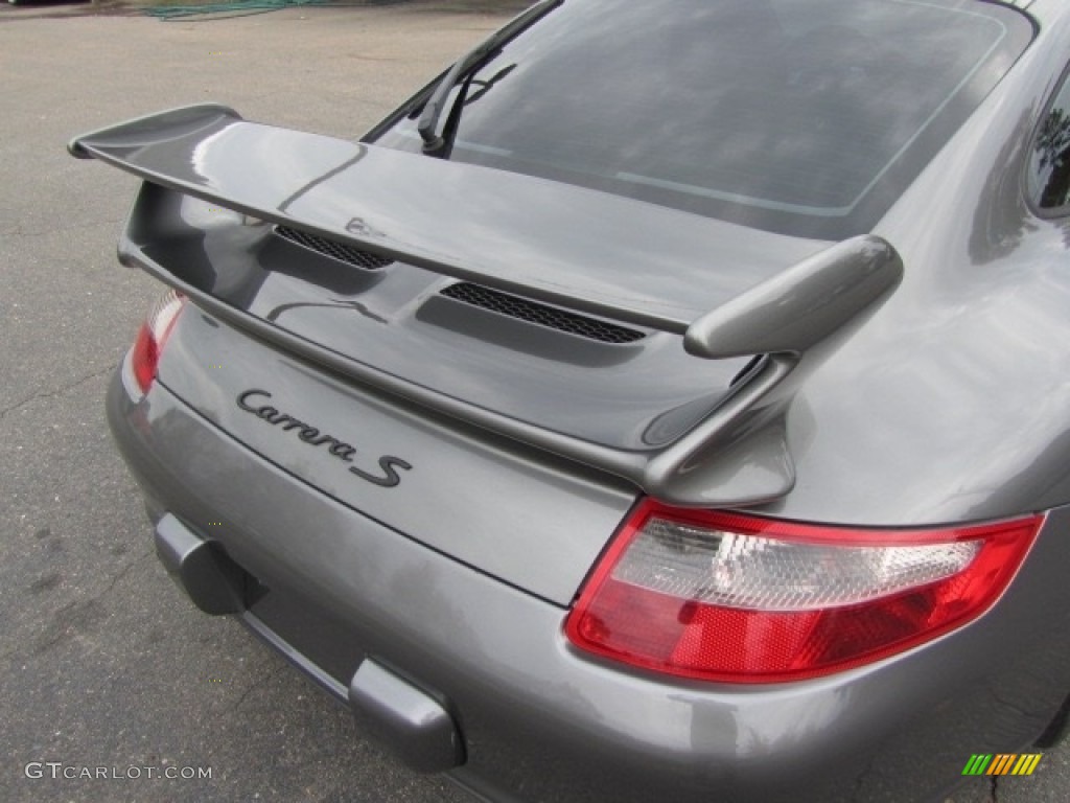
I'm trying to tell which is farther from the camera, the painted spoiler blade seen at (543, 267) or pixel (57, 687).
pixel (57, 687)
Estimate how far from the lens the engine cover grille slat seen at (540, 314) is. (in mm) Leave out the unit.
1674
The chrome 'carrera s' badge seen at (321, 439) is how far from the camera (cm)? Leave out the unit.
169
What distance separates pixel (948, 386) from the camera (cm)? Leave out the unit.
155
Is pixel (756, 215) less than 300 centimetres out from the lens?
Yes.
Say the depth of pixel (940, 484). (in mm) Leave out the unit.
1482
